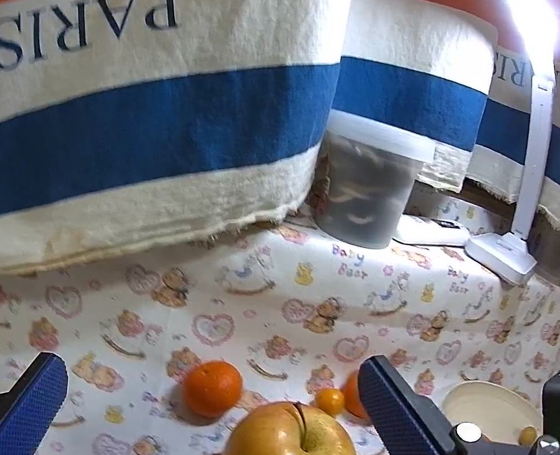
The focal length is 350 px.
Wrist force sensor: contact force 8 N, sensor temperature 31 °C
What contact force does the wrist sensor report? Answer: The wrist sensor reports a contact force of 8 N.
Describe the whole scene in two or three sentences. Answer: Several orange and yellow round fruits sit on a pale cloth printed with teddy bears and hearts, with dark gripper fingers at the lower edges. Behind them are a translucent lidded tub and a white lamp that is switched on. Cream fabric with a broad blue stripe and the word PARIS upside down hangs across the top.
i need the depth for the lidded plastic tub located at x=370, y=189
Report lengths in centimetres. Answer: 28.5 cm
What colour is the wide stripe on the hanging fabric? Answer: The wide stripe is blue.
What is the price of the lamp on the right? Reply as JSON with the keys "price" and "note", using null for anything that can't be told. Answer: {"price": null, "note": "The lamp's price can't be told from the photo."}
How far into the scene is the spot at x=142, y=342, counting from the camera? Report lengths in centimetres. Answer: 26.9 cm
